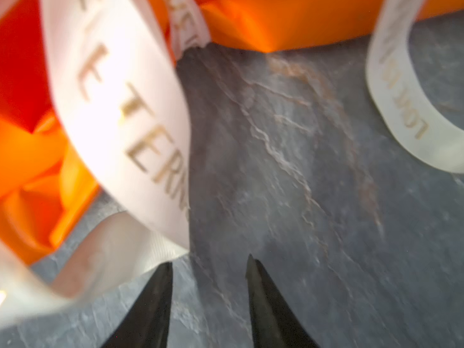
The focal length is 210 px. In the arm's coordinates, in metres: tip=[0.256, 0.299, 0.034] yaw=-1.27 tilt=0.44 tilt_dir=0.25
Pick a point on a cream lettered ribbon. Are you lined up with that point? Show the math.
Cream lettered ribbon: pixel (458, 151)
Where the gripper would land: (206, 248)
Error right in the picture ≈ 0.133 m
Error up in the picture ≈ 0.049 m
Picture right, in the arm's axes = (cos(yaw), sin(yaw)) = (cos(-1.27), sin(-1.27)) = (0.296, -0.955)
Picture up, in the arm's axes = (-sin(yaw), cos(yaw)) = (0.955, 0.296)
Move = error right * picture right + error up * picture up = 0.133 * (0.296, -0.955) + 0.049 * (0.955, 0.296) = (0.086, -0.113) m
New position = tip + move = (0.256, 0.299) + (0.086, -0.113) = (0.342, 0.186) m
Distance to move = sqrt(0.086^2 + (-0.113)^2) = 0.142 m
Lined up (within 0.02 m)? 0.142 >= 0.02, so no
